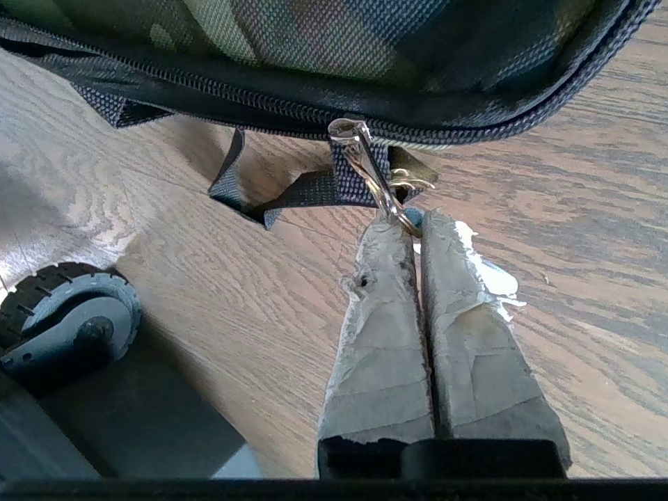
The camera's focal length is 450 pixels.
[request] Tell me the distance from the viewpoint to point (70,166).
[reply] 523 mm.
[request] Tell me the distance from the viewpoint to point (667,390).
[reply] 266 mm.
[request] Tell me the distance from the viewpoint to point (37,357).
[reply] 499 mm.
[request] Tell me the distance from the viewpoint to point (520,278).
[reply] 287 mm.
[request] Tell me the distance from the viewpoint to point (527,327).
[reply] 302 mm.
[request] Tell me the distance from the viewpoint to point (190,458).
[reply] 481 mm.
